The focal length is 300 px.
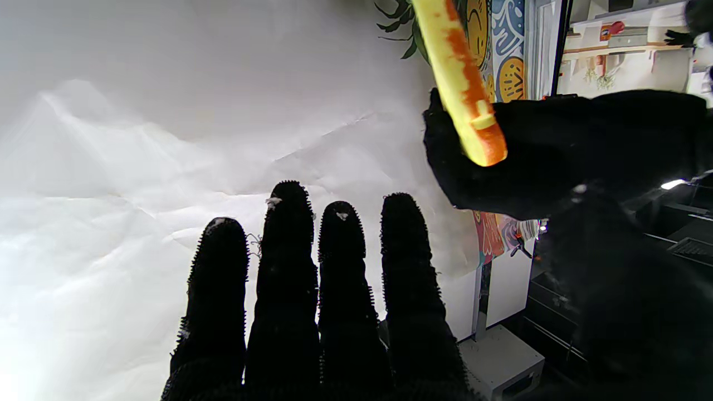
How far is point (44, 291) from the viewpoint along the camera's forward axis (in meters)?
0.55

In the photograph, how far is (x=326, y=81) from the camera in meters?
0.71

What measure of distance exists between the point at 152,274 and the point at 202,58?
17.67 inches

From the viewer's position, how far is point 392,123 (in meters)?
0.83

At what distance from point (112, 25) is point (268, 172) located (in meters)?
0.38

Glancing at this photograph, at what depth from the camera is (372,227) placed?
33.46 inches

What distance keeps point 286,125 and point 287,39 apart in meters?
0.18

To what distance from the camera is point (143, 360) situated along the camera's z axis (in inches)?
25.66

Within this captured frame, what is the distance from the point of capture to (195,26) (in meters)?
0.59

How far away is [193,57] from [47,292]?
52.1 cm

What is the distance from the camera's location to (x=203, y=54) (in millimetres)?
603

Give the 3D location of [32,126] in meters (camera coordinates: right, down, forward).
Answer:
(-0.544, -0.132, 0.512)

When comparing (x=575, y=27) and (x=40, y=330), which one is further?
(x=575, y=27)

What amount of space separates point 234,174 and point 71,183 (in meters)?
0.28

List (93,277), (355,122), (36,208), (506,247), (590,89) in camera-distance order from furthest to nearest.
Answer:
(590,89) → (506,247) → (355,122) → (93,277) → (36,208)

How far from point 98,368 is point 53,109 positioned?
1.684 ft

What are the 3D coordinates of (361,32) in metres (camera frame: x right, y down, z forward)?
(0.031, -0.415, 0.735)

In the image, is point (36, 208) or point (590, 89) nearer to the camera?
point (36, 208)

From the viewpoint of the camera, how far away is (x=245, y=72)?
633mm

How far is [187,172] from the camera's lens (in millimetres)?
609

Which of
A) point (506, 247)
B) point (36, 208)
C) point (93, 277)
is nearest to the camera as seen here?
point (36, 208)

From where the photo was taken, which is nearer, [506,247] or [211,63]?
[211,63]

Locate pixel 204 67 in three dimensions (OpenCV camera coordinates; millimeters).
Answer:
(-288, -272, 604)
